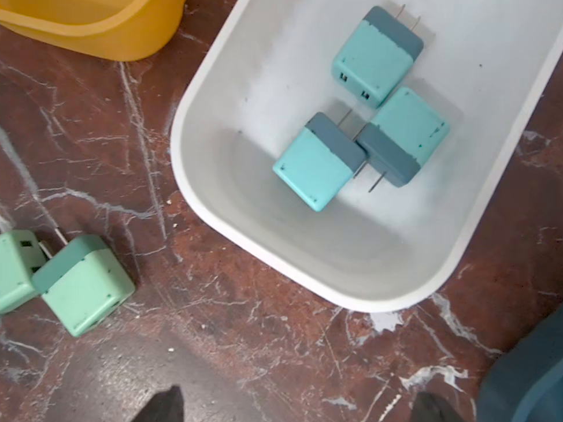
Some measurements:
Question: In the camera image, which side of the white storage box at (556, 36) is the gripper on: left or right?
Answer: left

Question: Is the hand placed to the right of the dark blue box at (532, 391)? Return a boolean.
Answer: False

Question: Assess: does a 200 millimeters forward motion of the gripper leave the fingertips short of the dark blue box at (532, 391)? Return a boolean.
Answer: False

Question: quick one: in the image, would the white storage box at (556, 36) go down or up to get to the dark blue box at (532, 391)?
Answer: down

